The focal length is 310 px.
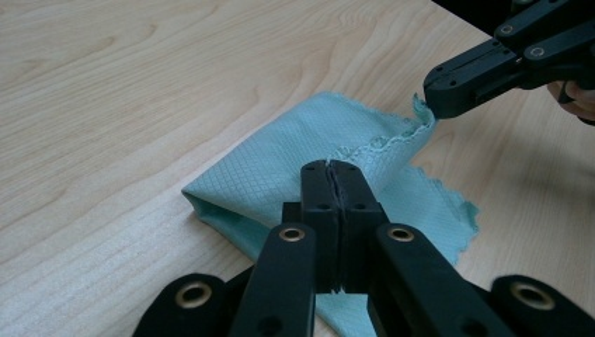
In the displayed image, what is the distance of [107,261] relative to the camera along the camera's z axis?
13.6 centimetres

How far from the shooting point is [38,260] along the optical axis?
0.130 meters

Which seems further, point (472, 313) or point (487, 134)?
point (487, 134)

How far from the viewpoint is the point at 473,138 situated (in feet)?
0.843

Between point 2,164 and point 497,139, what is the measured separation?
0.342 m

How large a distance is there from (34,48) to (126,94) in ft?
0.225

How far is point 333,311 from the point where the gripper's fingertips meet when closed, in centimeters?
6.6

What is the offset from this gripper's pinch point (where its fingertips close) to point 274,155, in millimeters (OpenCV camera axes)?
(-20, -13, 20)

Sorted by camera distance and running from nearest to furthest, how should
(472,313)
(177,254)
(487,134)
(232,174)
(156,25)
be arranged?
1. (472,313)
2. (232,174)
3. (177,254)
4. (156,25)
5. (487,134)

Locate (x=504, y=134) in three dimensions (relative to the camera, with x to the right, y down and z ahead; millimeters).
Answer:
(186, -31, 273)

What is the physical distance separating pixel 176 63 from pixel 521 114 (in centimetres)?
32.1

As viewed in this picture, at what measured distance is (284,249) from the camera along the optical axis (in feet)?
0.221

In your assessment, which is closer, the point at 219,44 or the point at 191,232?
the point at 191,232

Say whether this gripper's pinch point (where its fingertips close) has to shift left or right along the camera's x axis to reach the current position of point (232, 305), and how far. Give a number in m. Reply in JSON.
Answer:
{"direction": "left", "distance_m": 0.023}

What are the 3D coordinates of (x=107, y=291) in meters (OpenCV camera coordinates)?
(-0.082, 0.053, 0.130)

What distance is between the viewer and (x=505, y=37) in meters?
0.146

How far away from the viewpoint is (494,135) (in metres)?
0.268

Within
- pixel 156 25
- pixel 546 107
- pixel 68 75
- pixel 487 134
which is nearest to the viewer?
pixel 68 75

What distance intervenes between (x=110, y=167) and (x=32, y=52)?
105 mm

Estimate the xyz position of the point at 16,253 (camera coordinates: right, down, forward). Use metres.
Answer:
(-0.121, 0.036, 0.130)

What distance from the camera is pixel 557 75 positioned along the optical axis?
13.6cm

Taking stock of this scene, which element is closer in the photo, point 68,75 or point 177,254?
point 177,254

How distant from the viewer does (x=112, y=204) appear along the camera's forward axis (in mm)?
151

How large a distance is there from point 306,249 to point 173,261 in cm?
10.1

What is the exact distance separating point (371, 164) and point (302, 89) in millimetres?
124

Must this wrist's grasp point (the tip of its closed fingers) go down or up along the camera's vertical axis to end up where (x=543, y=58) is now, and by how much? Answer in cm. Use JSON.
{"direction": "up", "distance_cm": 5.6}

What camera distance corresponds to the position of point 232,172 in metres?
0.123
